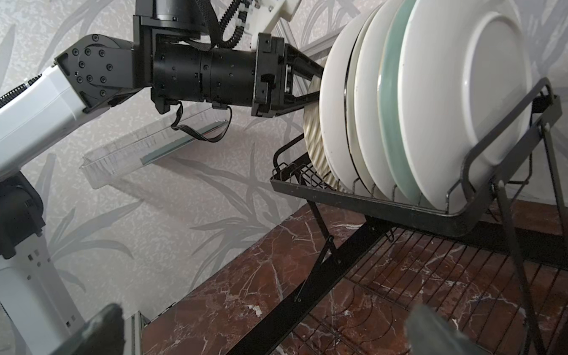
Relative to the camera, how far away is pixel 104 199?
0.71 m

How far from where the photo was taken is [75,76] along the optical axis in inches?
10.65

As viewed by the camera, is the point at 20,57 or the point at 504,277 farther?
the point at 20,57

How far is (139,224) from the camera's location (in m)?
0.75

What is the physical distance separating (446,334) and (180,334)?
671 millimetres

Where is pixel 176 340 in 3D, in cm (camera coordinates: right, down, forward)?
(-23.1, 32.0, 61.5)

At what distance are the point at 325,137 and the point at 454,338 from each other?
0.22 metres

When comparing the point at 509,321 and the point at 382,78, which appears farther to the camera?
the point at 509,321

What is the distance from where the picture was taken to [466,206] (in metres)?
0.21

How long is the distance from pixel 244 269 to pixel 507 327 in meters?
0.51

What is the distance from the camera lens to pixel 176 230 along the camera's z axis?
2.632 ft

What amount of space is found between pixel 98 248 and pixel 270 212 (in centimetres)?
48.8

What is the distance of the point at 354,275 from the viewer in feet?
1.85

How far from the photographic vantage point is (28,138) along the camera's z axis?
29.2cm

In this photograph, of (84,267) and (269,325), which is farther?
(84,267)

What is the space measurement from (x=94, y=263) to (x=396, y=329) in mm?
704

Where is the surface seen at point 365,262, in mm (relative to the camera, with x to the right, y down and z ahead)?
(155, 151, 578)

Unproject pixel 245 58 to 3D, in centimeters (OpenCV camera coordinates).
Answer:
(-4.2, -11.9, 29.3)

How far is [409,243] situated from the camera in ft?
1.89

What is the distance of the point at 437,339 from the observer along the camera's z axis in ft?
0.28

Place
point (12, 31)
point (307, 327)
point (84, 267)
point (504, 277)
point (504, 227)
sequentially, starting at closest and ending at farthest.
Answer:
point (504, 227) < point (504, 277) < point (307, 327) < point (12, 31) < point (84, 267)

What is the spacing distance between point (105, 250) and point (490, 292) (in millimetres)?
808

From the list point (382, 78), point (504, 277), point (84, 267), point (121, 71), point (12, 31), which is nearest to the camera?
point (382, 78)
